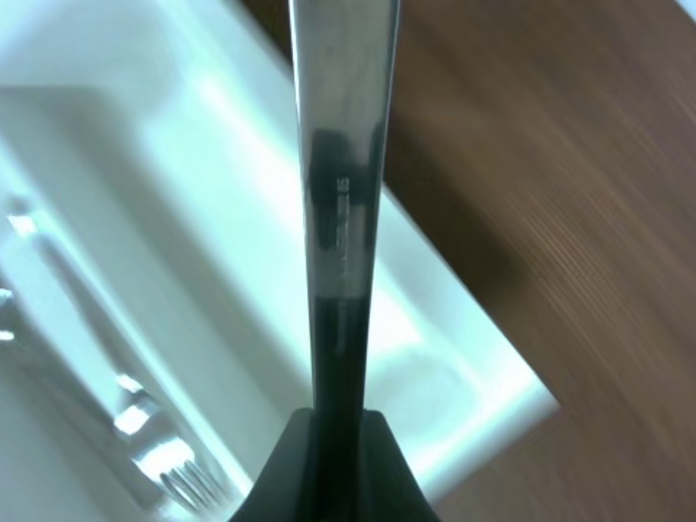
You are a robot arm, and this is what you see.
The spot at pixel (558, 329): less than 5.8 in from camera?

No

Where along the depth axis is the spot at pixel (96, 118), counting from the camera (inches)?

9.5

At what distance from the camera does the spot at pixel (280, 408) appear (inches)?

9.0

